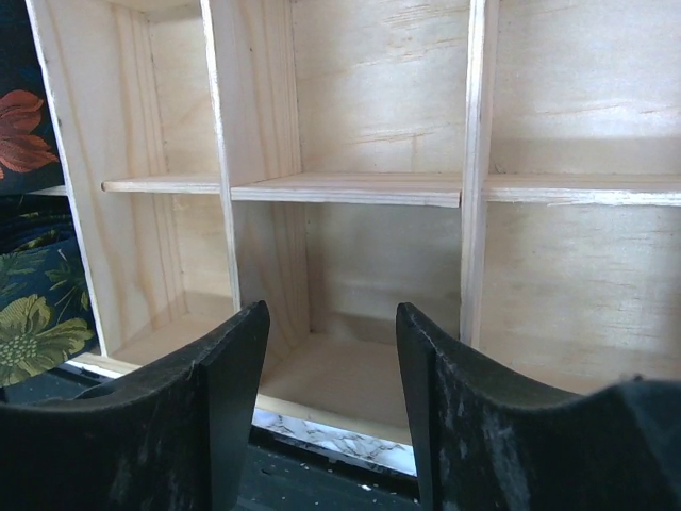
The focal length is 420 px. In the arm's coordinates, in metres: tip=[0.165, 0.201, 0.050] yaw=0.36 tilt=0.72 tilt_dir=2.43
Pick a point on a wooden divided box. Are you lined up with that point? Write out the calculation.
Wooden divided box: at (332, 160)
Where the gripper would land, going straight down: (364, 282)
Gap right in the picture ~ -0.013 m
Gap up in the picture ~ 0.053 m
Picture right, in the arm's axes = (cos(yaw), sin(yaw)) = (cos(0.36), sin(0.36)) = (0.936, 0.352)
Picture up, in the arm's axes = (-sin(yaw), cos(yaw)) = (-0.352, 0.936)
Move = gap right * picture right + gap up * picture up = -0.013 * (0.936, 0.352) + 0.053 * (-0.352, 0.936) = (-0.031, 0.045) m
Goal = tip + move = (0.165, 0.201) + (-0.031, 0.045) = (0.134, 0.246) m
Length of the move = sqrt((-0.031)**2 + 0.045**2) = 0.055 m
Lined up (within 0.02 m)? 0.055 >= 0.02, so no
